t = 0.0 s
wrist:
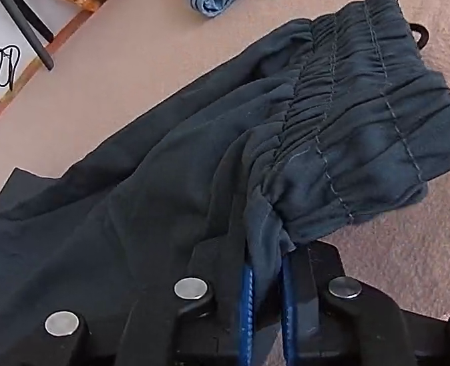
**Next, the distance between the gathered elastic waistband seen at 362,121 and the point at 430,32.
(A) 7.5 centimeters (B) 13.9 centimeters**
B

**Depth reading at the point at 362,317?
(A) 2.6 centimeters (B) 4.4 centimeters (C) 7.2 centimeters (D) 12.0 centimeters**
C

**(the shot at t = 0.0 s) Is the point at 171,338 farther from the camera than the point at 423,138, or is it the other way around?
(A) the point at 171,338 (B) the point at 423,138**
B

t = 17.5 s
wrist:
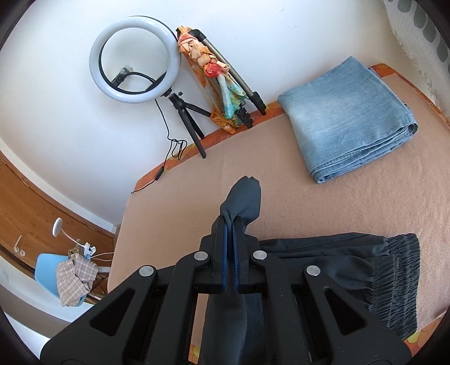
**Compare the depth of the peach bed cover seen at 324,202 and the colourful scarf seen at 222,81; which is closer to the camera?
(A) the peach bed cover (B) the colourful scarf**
A

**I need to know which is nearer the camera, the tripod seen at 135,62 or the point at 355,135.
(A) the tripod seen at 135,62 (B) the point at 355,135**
B

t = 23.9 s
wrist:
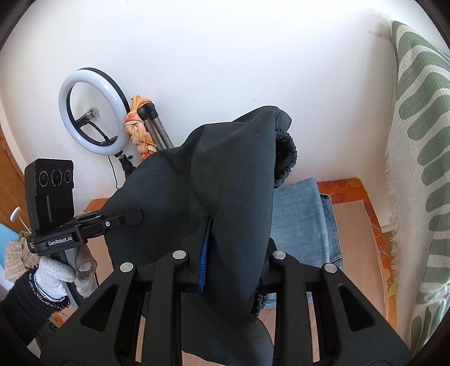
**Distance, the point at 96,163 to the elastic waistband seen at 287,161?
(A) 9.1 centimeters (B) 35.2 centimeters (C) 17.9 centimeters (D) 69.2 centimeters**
D

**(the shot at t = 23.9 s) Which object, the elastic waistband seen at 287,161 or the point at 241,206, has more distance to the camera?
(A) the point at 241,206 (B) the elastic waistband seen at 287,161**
B

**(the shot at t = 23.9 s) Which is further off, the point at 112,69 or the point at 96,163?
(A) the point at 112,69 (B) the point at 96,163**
B

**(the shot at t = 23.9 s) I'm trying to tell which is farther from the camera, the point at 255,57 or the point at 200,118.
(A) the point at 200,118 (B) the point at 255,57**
A

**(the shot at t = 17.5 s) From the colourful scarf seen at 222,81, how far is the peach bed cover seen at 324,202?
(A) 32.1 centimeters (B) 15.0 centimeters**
A

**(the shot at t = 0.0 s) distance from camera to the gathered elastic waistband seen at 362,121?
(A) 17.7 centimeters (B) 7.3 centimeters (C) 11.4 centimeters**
C

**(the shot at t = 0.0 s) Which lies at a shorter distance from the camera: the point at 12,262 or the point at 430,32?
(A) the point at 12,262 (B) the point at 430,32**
B

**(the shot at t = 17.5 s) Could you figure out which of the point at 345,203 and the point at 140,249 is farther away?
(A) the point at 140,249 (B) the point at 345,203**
A

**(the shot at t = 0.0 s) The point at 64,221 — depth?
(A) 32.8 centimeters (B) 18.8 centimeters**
A

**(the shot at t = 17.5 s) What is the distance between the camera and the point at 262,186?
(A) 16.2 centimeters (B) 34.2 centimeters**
B

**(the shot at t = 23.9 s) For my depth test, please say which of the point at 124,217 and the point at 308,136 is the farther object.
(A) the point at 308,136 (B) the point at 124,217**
A

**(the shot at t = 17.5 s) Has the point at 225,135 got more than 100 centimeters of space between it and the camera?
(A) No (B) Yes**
A

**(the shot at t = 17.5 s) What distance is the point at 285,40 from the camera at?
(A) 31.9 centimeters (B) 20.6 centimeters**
A

